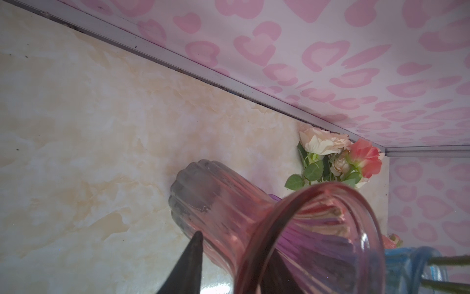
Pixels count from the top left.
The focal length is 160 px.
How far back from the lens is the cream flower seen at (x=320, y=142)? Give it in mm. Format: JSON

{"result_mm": 346}

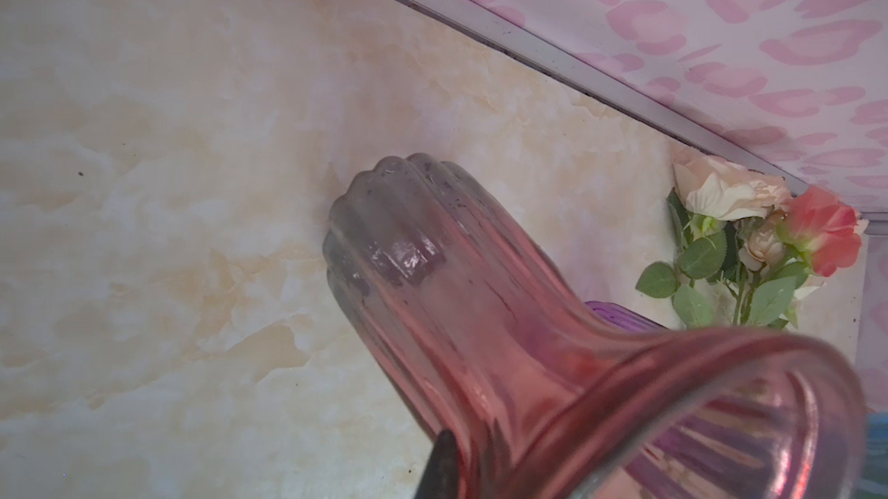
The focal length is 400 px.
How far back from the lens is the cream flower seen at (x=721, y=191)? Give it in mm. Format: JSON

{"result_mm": 364}

